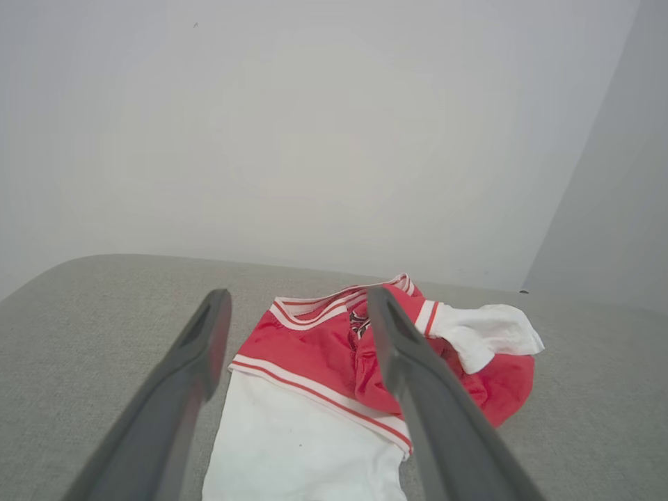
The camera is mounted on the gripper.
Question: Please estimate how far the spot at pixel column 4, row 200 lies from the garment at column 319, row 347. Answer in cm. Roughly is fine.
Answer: ~79 centimeters

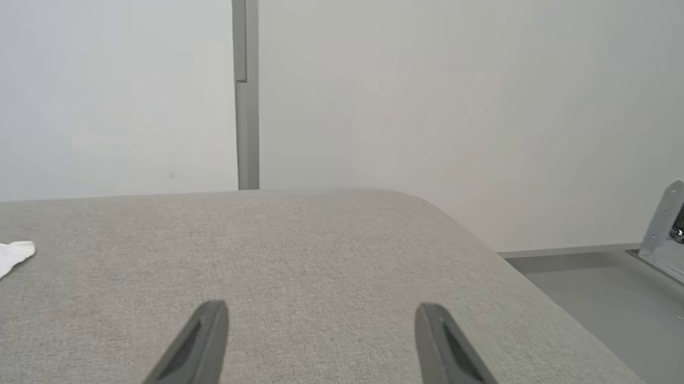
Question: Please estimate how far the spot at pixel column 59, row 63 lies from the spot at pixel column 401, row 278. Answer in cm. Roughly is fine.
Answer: ~55 centimeters

